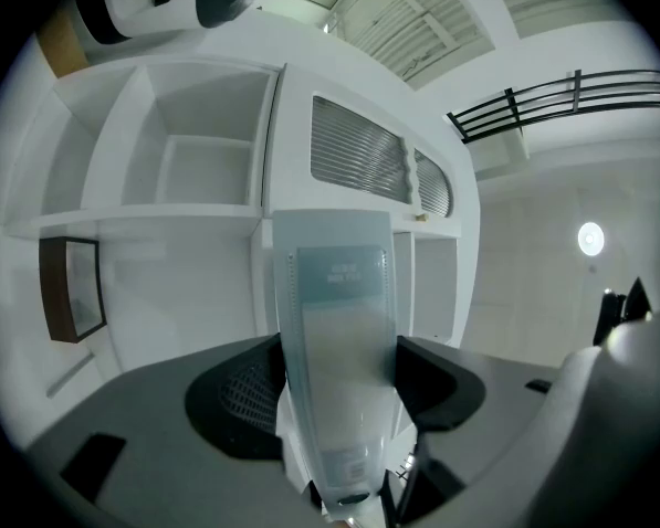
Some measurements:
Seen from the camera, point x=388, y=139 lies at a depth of 31.0 centimetres.
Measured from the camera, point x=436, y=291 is 58.9 centimetres away.
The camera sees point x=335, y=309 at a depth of 7.8 centimetres.
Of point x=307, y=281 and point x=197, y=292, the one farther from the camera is point x=197, y=292.
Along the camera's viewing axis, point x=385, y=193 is 30.1 centimetres out.
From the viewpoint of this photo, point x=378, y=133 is 29.5 centimetres away.
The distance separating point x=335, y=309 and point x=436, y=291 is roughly 66.6 centimetres.
